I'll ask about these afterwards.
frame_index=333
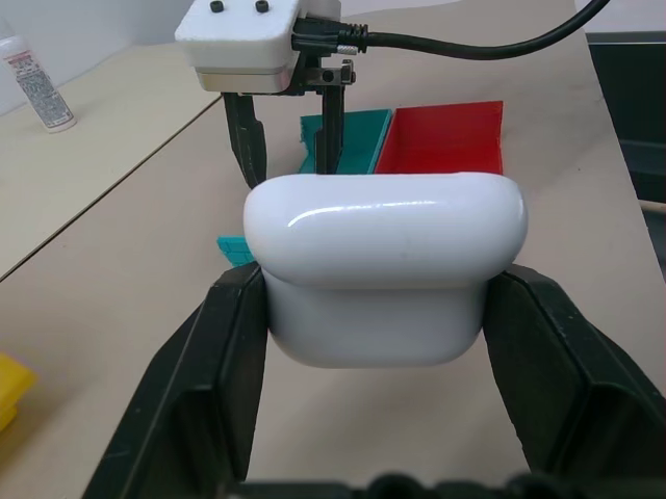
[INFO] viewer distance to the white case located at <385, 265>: 72 millimetres
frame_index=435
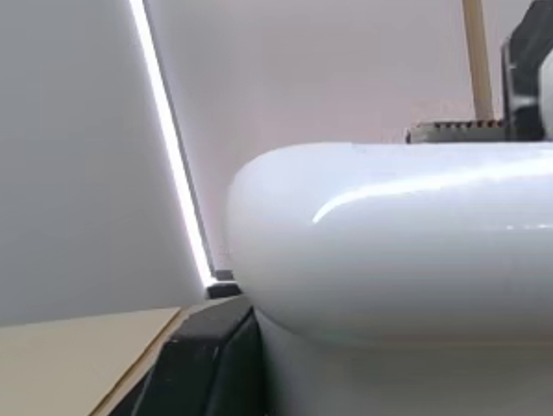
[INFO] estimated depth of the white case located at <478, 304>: 68 millimetres
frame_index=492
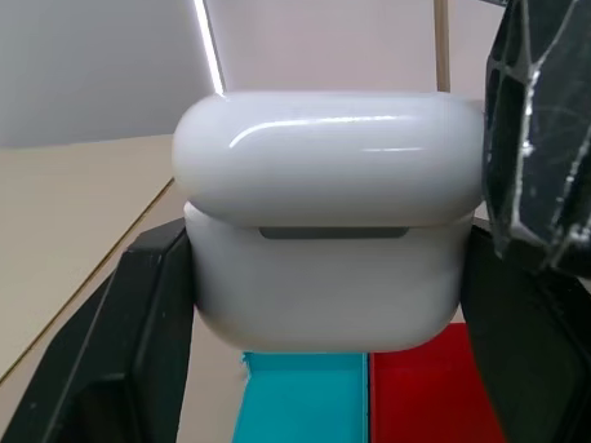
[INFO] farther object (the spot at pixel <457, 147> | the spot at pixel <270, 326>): the spot at pixel <270, 326>
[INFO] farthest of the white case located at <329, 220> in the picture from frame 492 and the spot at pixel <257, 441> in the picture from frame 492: the spot at pixel <257, 441> in the picture from frame 492
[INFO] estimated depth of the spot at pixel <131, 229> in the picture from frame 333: 301 millimetres
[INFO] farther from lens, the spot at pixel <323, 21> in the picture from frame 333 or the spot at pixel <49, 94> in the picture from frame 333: the spot at pixel <49, 94> in the picture from frame 333
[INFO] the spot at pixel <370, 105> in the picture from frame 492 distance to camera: 72 millimetres
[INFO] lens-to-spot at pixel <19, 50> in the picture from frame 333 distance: 458 millimetres
